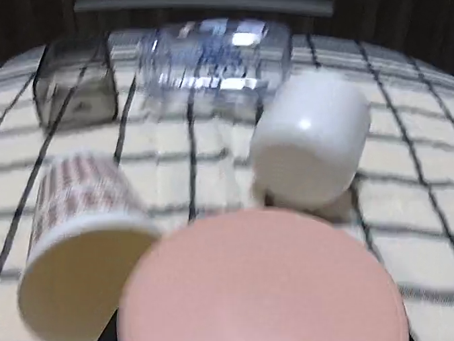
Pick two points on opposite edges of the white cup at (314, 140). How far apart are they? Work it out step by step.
Actual span ≈ 6.1 cm
Endpoints: (259, 119), (360, 157)
Apparent span = √((360 − 259)² + (157 − 119)²) = 108 px
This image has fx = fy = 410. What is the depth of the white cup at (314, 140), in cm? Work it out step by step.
Distance = focal length × actual span ÷ apparent span = 410 × 6.1 ÷ 108 = 23.2 cm
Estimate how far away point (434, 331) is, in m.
0.190
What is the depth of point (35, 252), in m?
0.137
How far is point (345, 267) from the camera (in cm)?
8.9
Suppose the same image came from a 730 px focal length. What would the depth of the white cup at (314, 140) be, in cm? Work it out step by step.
Distance = focal length × actual span ÷ apparent span = 730 × 6.1 ÷ 108 = 41.2 cm
